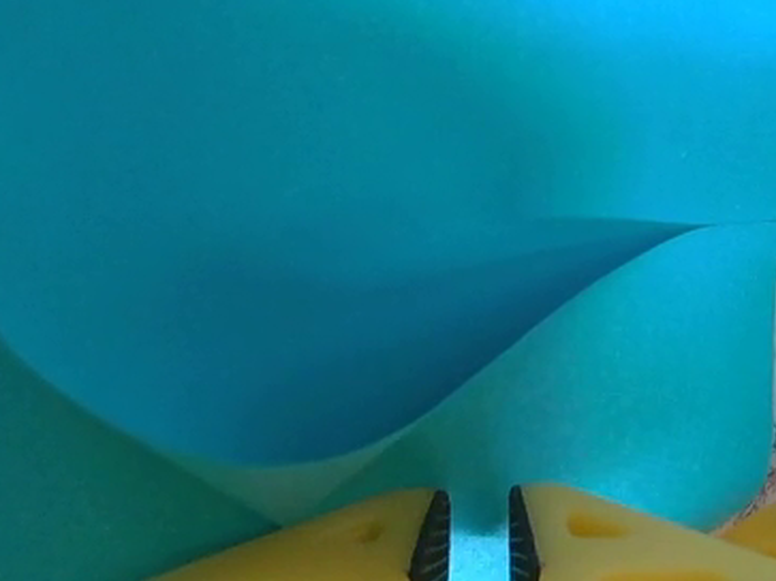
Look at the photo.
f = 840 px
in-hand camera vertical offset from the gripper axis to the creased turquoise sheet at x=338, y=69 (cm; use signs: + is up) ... 5.4
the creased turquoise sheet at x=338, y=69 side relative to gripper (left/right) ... left
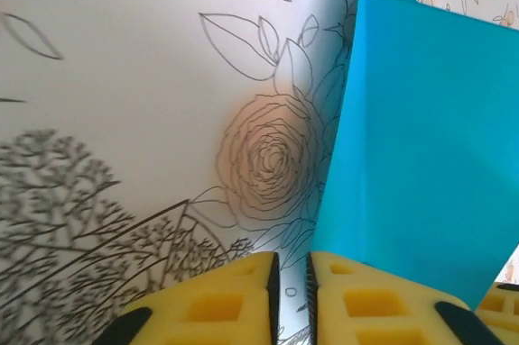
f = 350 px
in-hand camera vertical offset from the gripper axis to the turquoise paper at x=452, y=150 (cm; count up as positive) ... 2.0
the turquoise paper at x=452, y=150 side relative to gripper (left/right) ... right
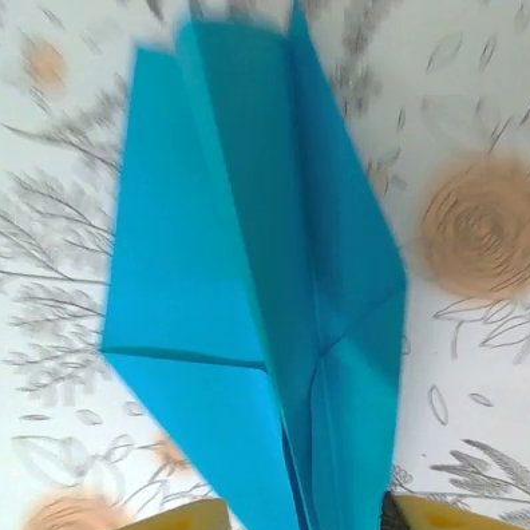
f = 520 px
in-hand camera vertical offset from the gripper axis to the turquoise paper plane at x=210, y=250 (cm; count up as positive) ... 2.3
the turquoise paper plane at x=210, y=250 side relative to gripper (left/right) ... left
